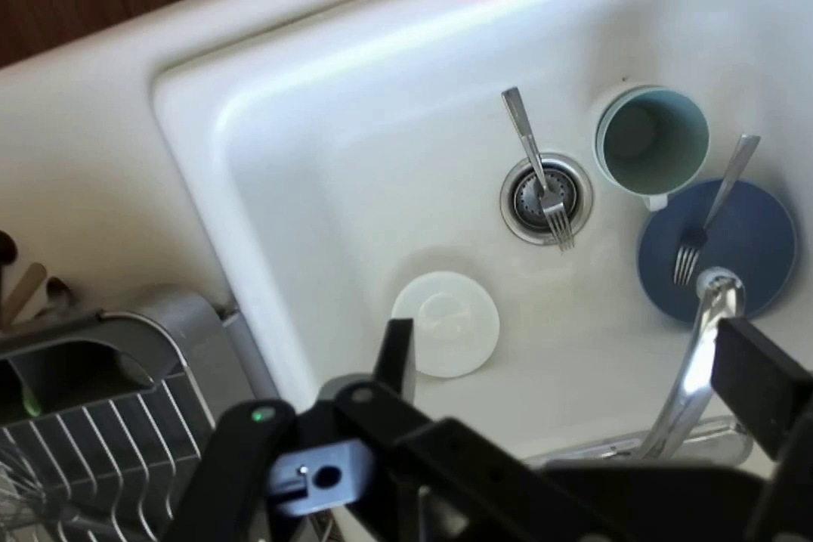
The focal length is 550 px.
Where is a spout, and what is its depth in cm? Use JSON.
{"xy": [695, 363], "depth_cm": 37.9}
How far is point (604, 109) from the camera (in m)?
0.537
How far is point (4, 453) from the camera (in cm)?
56.6
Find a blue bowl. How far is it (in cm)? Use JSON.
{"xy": [759, 234], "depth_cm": 61.6}
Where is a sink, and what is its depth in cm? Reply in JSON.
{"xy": [336, 227], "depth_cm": 66.7}
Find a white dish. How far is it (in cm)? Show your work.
Position in the image: (458, 324)
Edges: (425, 273), (472, 371)
Apparent size = √((472 − 425)² + (371 − 273)²) = 109 px
True size ≈ 13.7 cm
Depth = focal length × true size / apparent size = 550 × 13.7 / 109 = 69.1 cm
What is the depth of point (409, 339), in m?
0.140
